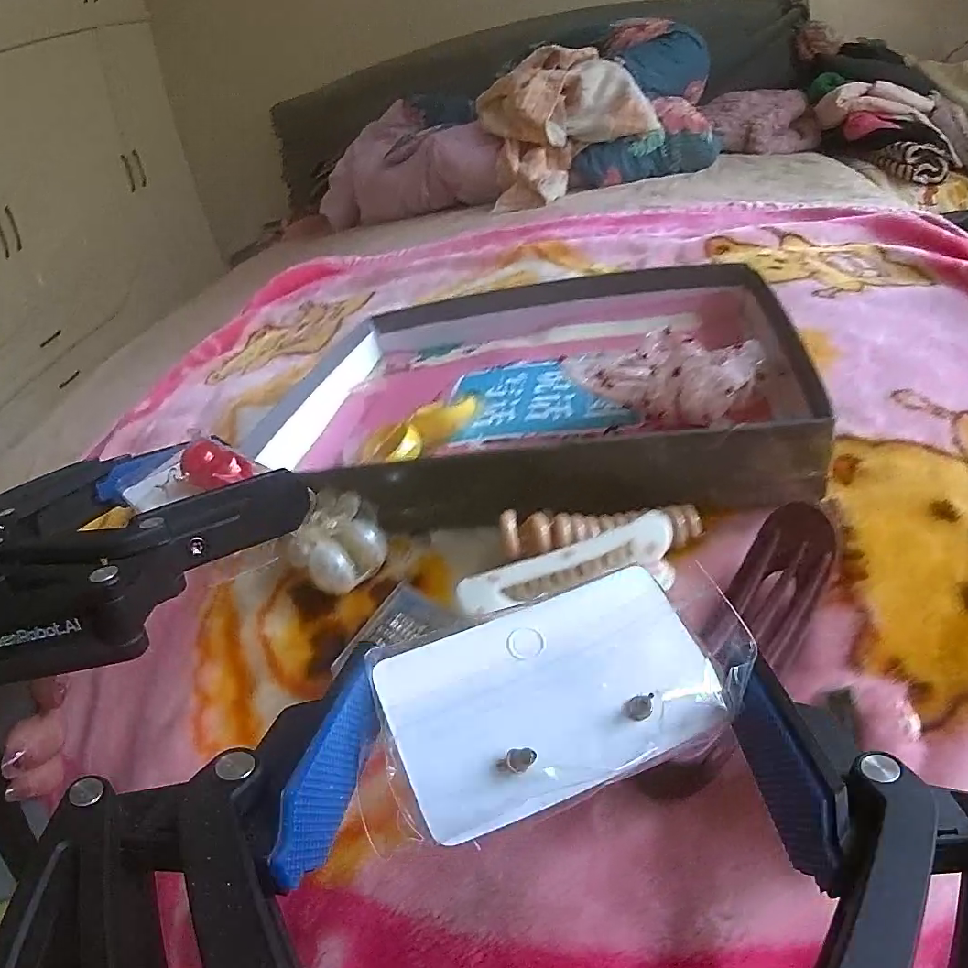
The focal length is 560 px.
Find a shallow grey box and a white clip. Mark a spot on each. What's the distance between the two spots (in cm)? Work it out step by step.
Shallow grey box: pixel (763, 464), depth ≈ 21.0 cm
White clip: pixel (641, 542), depth ≈ 19.0 cm
Difference across the image ≈ 6.0 cm
Depth difference = 21.0 − 19.0 = 2.0 cm
Straight-line distance = √(difference across the image² + depth difference²) = √(6.0² + 2.0²) = 6.3 cm
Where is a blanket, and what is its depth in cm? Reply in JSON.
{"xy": [666, 915], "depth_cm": 11.9}
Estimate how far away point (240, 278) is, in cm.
130.2
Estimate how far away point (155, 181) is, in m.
1.90
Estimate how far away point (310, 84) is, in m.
1.80
